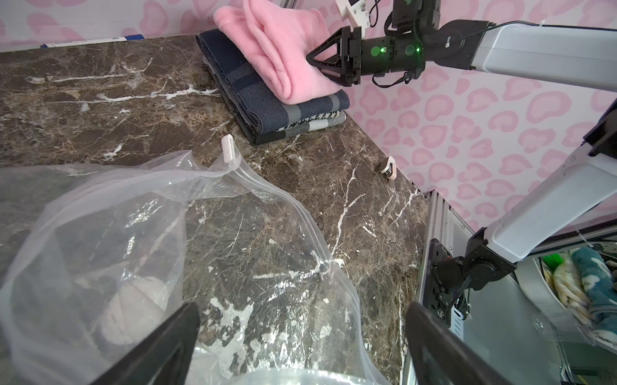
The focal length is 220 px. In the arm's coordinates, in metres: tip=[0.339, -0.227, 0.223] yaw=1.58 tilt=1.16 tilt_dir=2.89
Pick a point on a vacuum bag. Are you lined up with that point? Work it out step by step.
Vacuum bag: at (250, 233)
Where the gripper would land, going straight down: (208, 338)
Offset right in the picture ≈ 0.028 m
Offset up in the picture ≈ 0.124 m
Picture right, in the arm's axes = (cos(yaw), sin(yaw)) = (cos(1.58), sin(1.58)) = (-0.009, 1.000)
Picture up, in the arm's axes = (-sin(yaw), cos(yaw)) = (-1.000, -0.009)
Move = offset right × picture right + offset up × picture up = 0.028 × (-0.009, 1.000) + 0.124 × (-1.000, -0.009) = (-0.124, 0.027) m
New position = tip + move = (0.339, -0.227) + (-0.124, 0.027) = (0.215, -0.200) m
Distance to move = √((-0.124)² + 0.027²) = 0.127 m
Lined up (within 0.02 m)? 0.127 ≥ 0.02, so no
